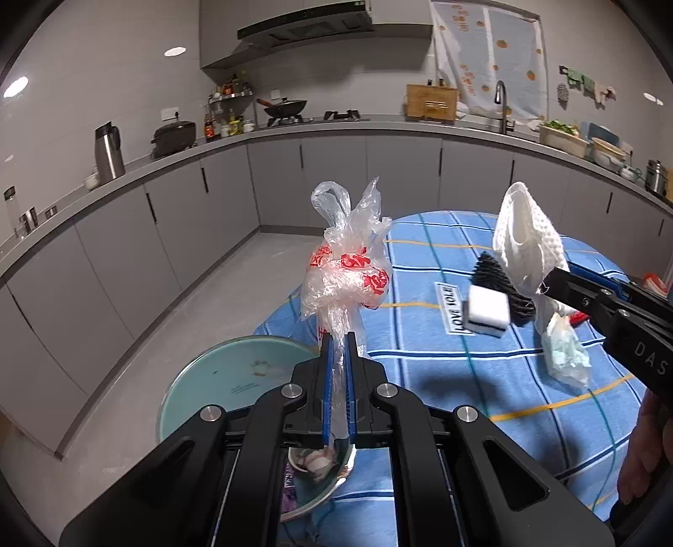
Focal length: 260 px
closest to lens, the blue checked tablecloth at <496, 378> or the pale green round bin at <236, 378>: The blue checked tablecloth.
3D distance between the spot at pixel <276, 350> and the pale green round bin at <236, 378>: 8 cm.
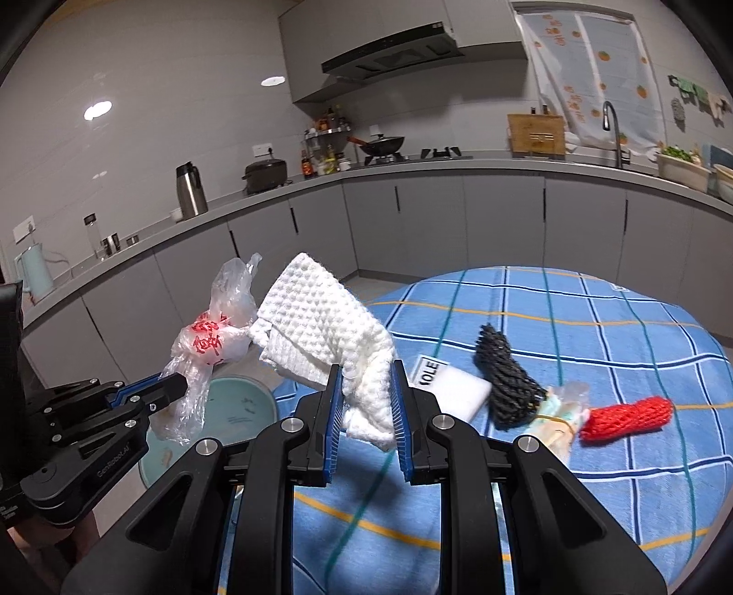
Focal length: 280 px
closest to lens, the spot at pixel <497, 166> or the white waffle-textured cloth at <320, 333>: The white waffle-textured cloth at <320, 333>.
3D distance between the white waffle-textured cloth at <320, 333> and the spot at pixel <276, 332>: 2 cm.
